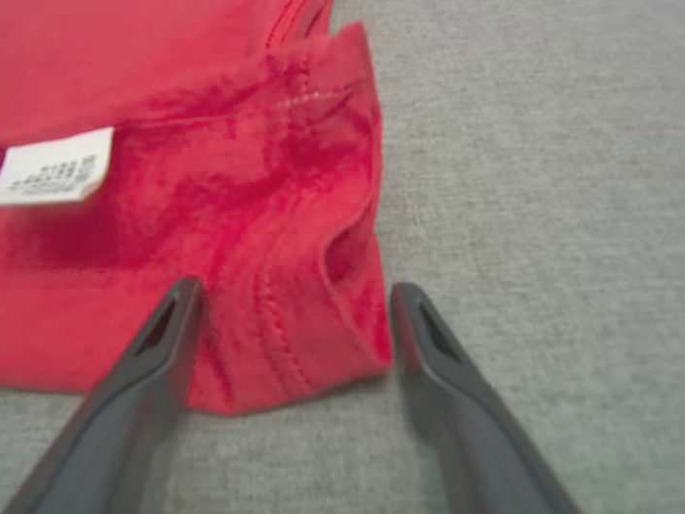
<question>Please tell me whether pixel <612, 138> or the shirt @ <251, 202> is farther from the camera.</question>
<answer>pixel <612, 138></answer>
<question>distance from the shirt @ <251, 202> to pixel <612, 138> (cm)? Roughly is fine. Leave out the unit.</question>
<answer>10</answer>
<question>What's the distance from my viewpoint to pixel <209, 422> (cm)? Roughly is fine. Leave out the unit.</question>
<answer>9</answer>
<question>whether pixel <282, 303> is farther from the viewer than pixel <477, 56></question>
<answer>No</answer>
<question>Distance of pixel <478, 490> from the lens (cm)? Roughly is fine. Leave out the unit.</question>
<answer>7</answer>
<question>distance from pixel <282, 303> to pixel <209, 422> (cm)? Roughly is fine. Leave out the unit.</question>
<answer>3</answer>
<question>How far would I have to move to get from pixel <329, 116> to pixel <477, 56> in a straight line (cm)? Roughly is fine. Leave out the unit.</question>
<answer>8</answer>
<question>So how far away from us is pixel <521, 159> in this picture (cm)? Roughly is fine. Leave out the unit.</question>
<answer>13</answer>
